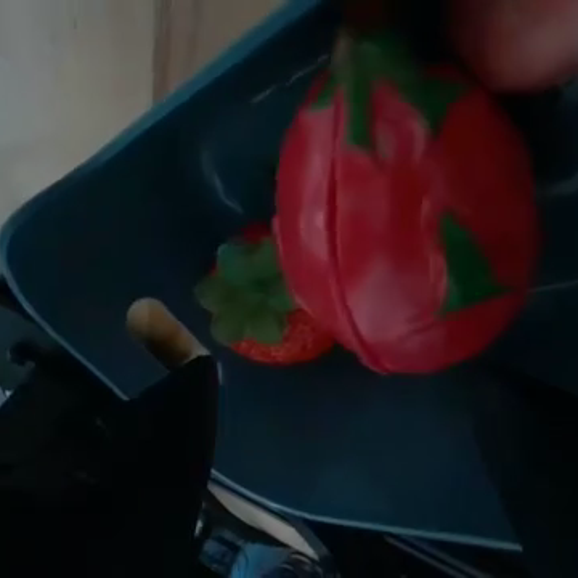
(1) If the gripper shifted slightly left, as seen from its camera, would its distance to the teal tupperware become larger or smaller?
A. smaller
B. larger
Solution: A
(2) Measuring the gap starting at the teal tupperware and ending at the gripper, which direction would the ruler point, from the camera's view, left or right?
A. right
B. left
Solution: A
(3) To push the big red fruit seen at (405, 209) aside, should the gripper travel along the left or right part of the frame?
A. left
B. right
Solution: B
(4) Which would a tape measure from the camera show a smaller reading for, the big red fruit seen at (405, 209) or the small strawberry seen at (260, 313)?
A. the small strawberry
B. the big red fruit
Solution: B
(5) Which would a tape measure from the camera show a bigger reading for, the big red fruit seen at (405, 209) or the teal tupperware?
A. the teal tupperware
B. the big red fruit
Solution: A
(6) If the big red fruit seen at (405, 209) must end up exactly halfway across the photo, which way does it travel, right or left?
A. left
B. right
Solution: A
